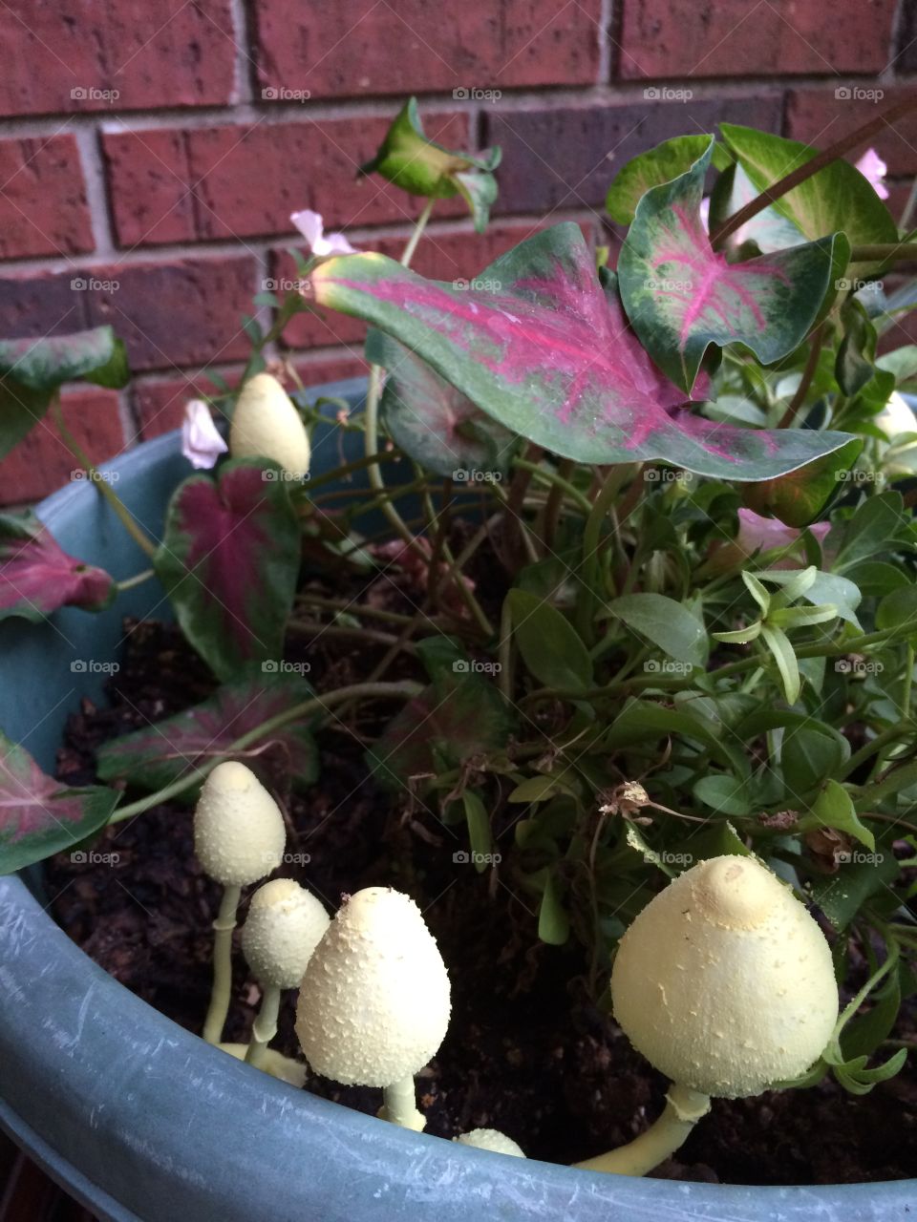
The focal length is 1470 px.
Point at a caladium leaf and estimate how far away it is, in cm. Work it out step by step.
Pixel: (558, 357)
Opposite edges: (327, 262), (796, 467)
Apparent span = sqrt((796 - 327)^2 + (467 - 262)^2) = 512 px
Actual span ≈ 12.3 cm
Depth = focal length * actual span / apparent span = 1470 * 12.3 / 512 = 35.3 cm
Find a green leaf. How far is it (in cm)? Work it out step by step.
Pixel: (713, 286)
Opposite edges: (623, 249), (813, 323)
Apparent span = sqrt((813 - 623)^2 + (323 - 249)^2) = 204 px
Actual span ≈ 5.6 cm
Depth = focal length * actual span / apparent span = 1470 * 5.6 / 204 = 40.4 cm
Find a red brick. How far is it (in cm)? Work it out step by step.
Pixel: (256, 178)
Opposite edges: (112, 190), (466, 145)
Apparent span = sqrt((466 - 112)^2 + (190 - 145)^2) = 357 px
Actual span ≈ 17.3 cm
Depth = focal length * actual span / apparent span = 1470 * 17.3 / 357 = 71.2 cm
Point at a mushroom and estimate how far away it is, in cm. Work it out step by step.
Pixel: (720, 995)
Opposite edges: (642, 1173), (767, 871)
Apparent span = sqrt((767 - 642)^2 + (1173 - 871)^2) = 327 px
Actual span ≈ 7.7 cm
Depth = focal length * actual span / apparent span = 1470 * 7.7 / 327 = 34.6 cm
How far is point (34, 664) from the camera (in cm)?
51.2
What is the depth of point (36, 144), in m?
0.66
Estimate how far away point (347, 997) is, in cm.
34.3
